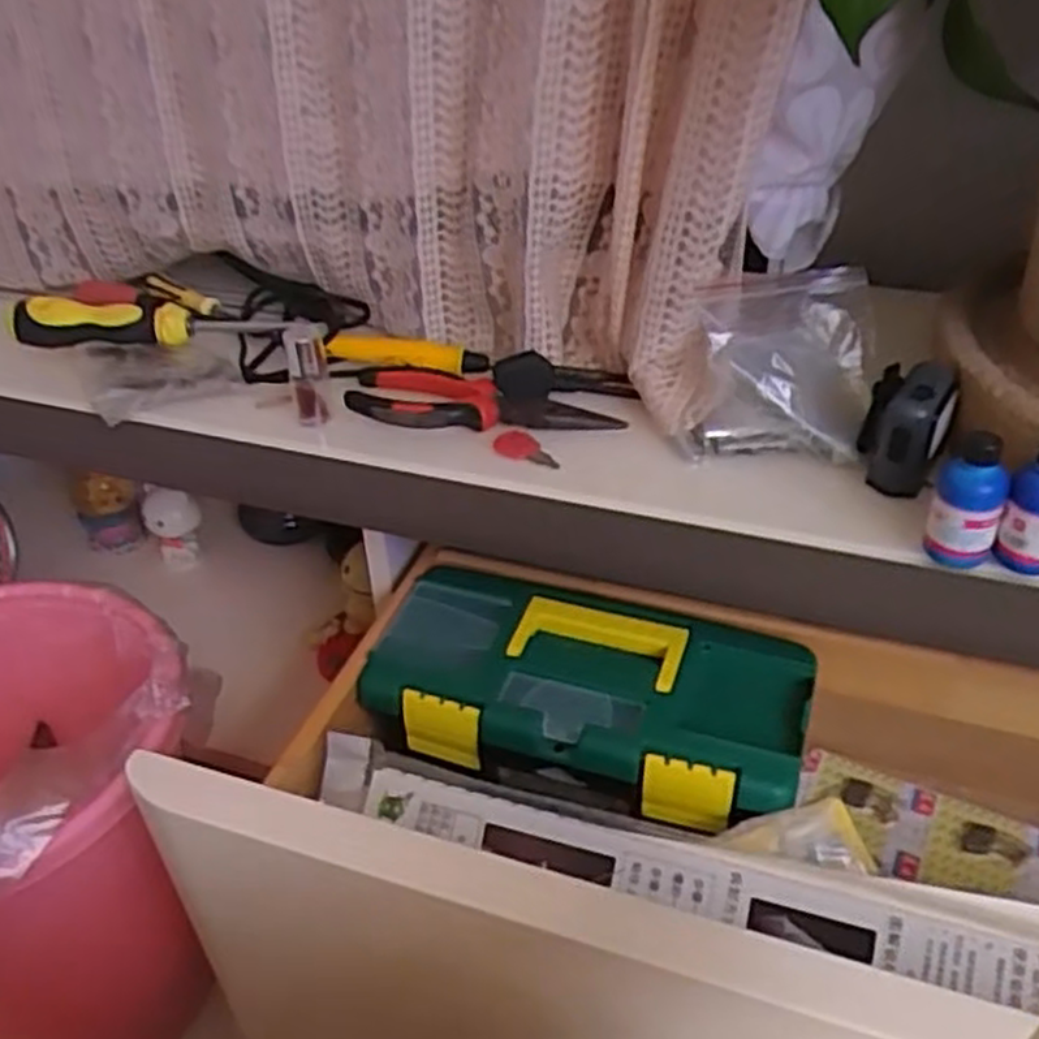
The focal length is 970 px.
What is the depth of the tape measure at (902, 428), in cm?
48.3
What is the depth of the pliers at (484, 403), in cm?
56.3
